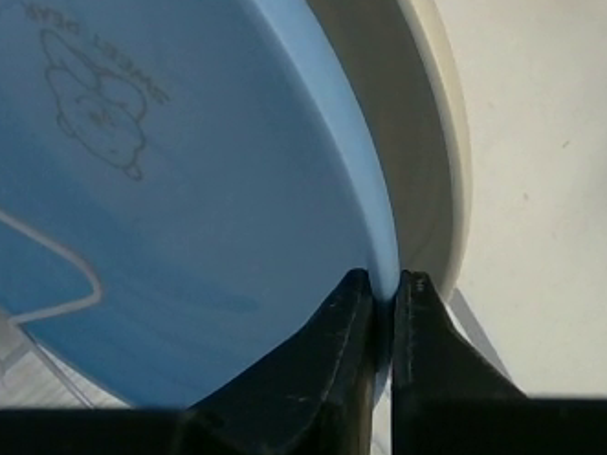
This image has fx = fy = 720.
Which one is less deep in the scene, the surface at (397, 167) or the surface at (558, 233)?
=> the surface at (397, 167)
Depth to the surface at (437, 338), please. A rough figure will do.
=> 104mm
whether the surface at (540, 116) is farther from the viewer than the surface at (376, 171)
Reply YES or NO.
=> YES
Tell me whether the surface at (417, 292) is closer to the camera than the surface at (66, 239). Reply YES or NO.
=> YES
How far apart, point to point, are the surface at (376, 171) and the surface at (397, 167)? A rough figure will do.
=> 18mm
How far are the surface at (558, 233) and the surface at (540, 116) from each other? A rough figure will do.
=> 81mm
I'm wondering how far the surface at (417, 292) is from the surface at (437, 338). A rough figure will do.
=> 24mm
